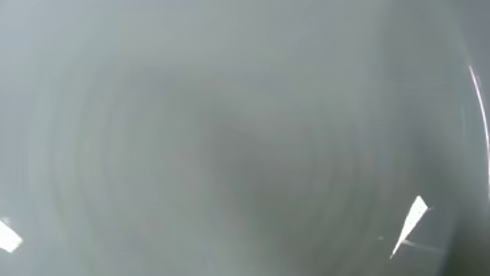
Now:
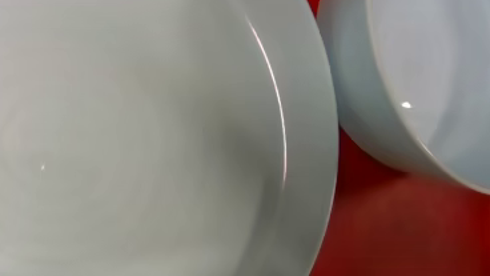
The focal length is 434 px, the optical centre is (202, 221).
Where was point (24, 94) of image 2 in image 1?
[215, 108]
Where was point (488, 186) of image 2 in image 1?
out of view
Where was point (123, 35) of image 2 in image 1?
[321, 51]
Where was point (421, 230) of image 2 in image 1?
out of view
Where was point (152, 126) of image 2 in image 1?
[344, 151]
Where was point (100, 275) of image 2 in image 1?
out of view
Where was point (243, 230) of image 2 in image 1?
out of view
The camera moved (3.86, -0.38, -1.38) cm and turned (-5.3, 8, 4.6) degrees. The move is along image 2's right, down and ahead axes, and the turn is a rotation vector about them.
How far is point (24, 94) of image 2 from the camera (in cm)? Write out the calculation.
In image 1: (215, 108)
Lens distortion: small
Corrected for the turn = (215, 108) rotated by (5.3, -8, -4.6) degrees = (143, 65)
Disparity in x = 143 − 24 = 119 px
Pixels from centre = 143 − 202 = -59 px
Depth = (focal length × move right − pixels from centre × move ahead) / disparity = (434 × 3.86 − (-59) × (-1.38)) / 119 = (1675.24 − 81.42) / 119 = 1593.82 / 119 = 13.4 cm
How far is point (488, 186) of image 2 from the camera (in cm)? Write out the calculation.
In image 1: out of view, so can't triangulate
Depth ≈ 14.1 cm
